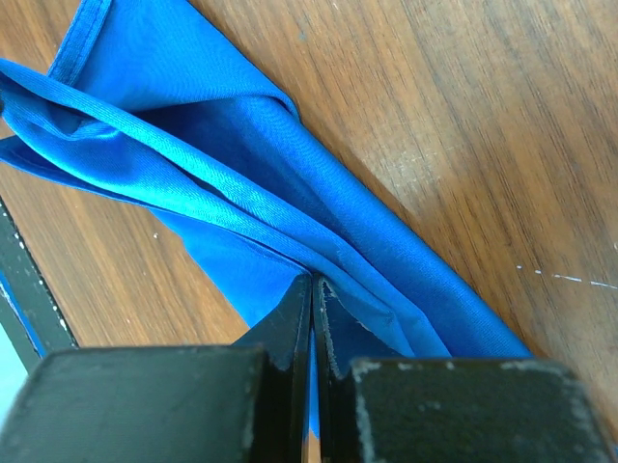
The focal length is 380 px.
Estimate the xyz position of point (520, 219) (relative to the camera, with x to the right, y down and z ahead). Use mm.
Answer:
(61, -5, 112)

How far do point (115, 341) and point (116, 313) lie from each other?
28mm

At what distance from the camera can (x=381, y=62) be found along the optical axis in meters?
0.12

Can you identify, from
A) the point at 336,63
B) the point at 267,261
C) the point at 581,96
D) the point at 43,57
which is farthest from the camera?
the point at 43,57

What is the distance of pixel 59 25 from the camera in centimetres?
18.6

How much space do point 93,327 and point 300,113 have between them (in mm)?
235

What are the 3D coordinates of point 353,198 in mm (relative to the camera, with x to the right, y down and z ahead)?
(12, -13, 127)

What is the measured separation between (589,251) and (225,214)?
11.0 cm

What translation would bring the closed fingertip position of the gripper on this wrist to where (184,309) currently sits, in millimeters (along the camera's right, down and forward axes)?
(-71, 22, 60)

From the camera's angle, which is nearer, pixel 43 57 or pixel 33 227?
pixel 43 57

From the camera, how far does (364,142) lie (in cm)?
12.8

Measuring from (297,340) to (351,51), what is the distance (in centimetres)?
9.1

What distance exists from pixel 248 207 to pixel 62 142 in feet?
0.22

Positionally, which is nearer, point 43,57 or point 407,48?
point 407,48

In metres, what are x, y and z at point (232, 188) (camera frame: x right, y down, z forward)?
(-0.028, -0.016, 0.126)

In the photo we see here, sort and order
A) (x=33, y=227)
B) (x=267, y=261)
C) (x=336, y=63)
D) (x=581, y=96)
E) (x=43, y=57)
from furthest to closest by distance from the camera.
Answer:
(x=33, y=227), (x=43, y=57), (x=267, y=261), (x=336, y=63), (x=581, y=96)

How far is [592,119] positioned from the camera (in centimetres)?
9.6

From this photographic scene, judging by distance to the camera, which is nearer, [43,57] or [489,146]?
[489,146]

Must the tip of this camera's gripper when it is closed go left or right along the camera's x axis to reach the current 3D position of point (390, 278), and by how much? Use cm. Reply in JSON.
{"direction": "right", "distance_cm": 2.7}

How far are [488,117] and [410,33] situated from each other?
0.110 ft

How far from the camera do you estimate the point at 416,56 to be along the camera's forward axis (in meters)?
0.11

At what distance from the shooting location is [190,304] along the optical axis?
0.674ft

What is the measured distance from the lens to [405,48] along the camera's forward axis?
0.369 feet

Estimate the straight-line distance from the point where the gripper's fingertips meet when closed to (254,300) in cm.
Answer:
3.0

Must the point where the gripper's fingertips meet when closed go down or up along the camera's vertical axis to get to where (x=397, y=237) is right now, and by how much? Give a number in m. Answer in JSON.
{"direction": "up", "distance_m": 0.018}

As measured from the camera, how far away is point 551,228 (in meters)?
0.11

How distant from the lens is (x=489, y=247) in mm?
119
